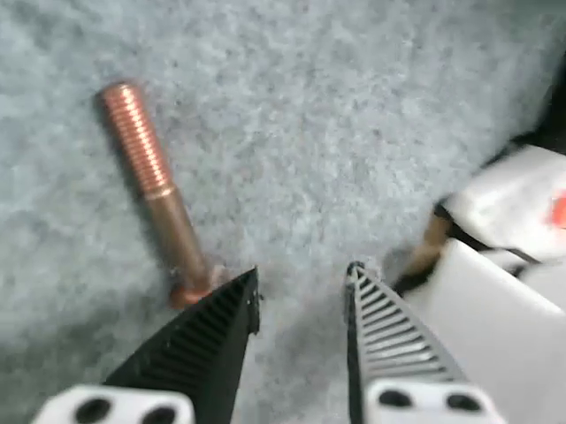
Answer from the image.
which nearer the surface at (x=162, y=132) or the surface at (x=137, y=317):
the surface at (x=162, y=132)
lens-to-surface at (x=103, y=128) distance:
10.2 cm
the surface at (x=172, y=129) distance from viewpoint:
10.9 cm
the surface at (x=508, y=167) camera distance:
16.8 cm
